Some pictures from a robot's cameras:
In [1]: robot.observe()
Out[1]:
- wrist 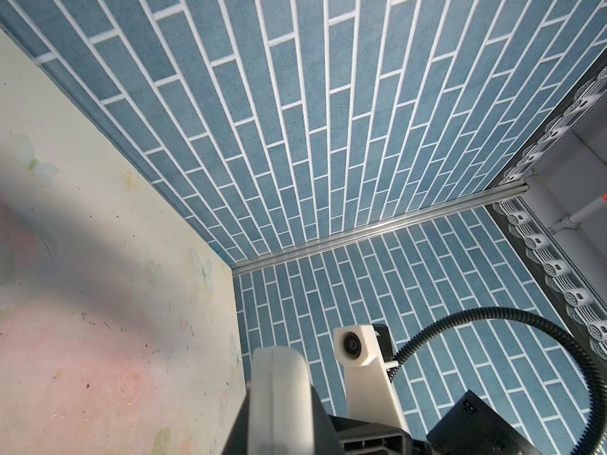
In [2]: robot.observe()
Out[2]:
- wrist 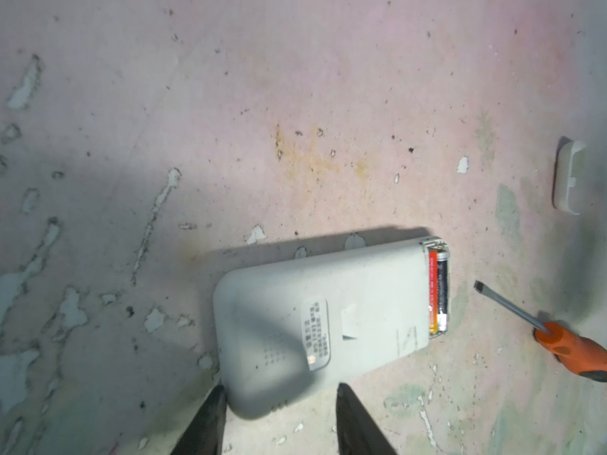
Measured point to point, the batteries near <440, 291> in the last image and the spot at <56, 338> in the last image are 17 centimeters apart.
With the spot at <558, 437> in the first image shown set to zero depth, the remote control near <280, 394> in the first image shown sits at -52 centimeters.
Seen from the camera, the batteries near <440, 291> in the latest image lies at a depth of 15 centimeters.
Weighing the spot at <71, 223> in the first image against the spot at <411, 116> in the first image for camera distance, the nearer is the spot at <71, 223> in the first image.
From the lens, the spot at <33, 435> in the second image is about 7 centimeters away.
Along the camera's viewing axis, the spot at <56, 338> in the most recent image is 7 centimeters out.
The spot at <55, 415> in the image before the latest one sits 18 centimeters from the camera.
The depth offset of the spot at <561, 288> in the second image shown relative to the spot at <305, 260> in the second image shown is 15 centimeters.
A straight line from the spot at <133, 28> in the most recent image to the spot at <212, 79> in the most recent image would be 3 centimeters long.
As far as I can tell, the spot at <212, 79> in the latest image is 10 centimeters from the camera.
